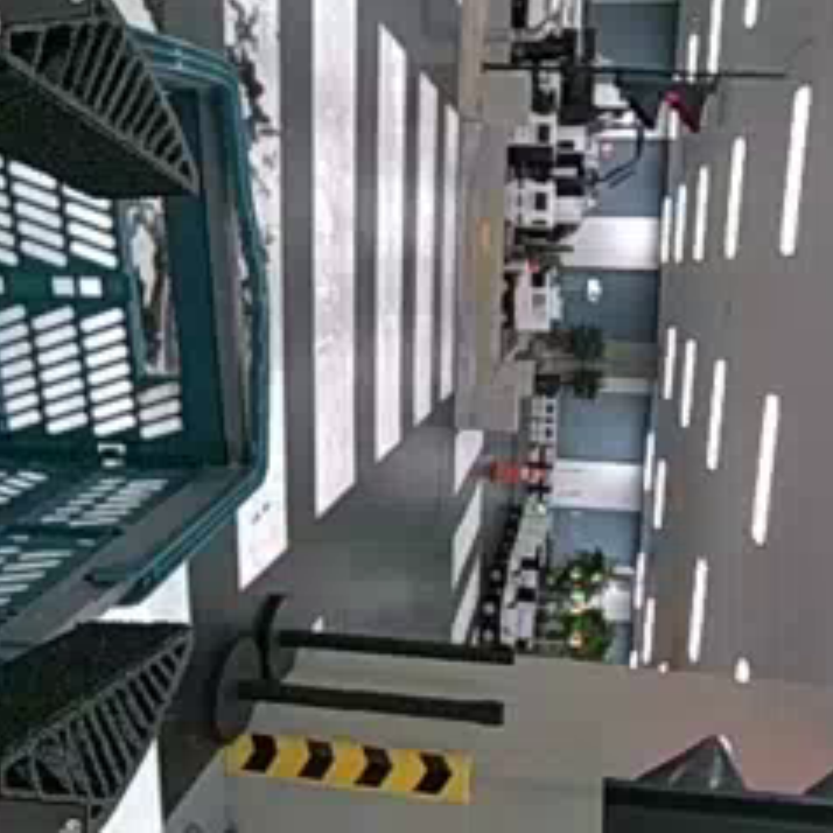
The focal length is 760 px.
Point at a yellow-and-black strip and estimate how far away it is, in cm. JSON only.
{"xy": [421, 775], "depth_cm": 234.6}
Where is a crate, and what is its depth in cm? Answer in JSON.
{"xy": [19, 362], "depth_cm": 39.1}
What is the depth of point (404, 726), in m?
2.56
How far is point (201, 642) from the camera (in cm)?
224.5
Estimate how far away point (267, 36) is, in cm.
244.2
